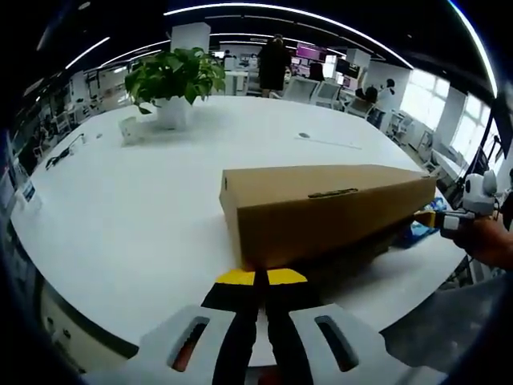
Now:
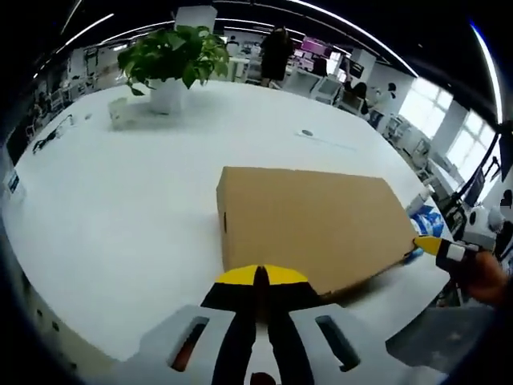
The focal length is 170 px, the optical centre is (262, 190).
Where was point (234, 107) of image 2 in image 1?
[236, 118]
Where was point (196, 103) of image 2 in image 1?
[201, 118]
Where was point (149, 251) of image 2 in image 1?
[164, 245]
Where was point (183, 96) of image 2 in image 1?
[188, 112]
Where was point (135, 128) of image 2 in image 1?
[146, 144]
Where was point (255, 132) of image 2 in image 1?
[256, 140]
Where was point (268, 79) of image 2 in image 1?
[268, 90]
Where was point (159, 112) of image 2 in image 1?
[167, 128]
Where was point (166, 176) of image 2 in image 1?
[177, 183]
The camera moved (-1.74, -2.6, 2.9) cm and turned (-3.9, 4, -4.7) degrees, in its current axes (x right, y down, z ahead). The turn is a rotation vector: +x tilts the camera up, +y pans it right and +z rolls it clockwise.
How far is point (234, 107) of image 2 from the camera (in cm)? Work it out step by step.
In image 1: (236, 118)
Lens distortion: too large to triangulate
Estimated depth: about 56.4 cm
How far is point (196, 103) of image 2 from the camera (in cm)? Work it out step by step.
In image 1: (201, 118)
Lens distortion: too large to triangulate
Estimated depth: about 53.4 cm
